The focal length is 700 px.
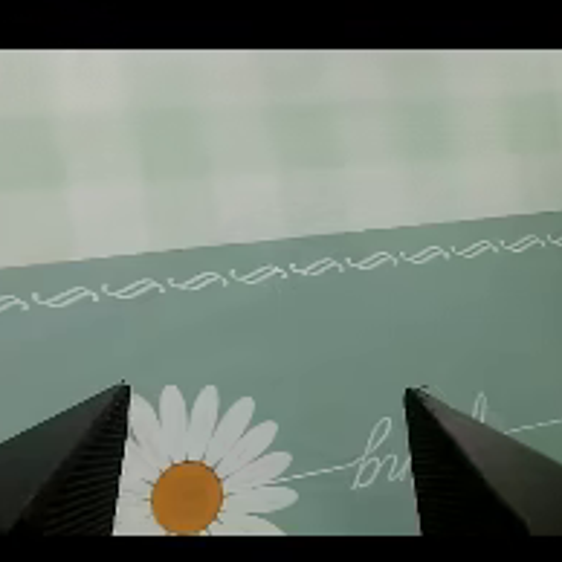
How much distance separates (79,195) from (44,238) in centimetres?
2.9

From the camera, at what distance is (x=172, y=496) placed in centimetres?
35.6

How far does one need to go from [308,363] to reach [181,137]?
14.3cm

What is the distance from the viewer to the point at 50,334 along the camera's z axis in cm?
34.9

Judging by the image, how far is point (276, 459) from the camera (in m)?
0.376

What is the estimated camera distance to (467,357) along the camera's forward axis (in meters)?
0.419

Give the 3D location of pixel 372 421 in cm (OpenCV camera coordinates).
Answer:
(5.2, 8.0, 39.5)

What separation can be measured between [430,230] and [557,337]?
0.109 meters

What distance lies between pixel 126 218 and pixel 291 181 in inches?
3.75

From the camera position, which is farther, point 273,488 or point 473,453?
point 273,488

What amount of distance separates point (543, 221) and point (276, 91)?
189 mm

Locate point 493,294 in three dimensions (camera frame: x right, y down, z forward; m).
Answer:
(0.131, 0.008, 0.429)

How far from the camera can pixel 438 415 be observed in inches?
4.26

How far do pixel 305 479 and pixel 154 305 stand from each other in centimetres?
12.6

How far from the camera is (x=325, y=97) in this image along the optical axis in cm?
40.9

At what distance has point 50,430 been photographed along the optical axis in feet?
0.326

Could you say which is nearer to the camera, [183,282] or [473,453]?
[473,453]

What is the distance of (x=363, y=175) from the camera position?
1.349 ft

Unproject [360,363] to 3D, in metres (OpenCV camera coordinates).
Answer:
(0.046, 0.047, 0.398)

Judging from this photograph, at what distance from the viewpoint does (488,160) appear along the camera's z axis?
43.8 cm
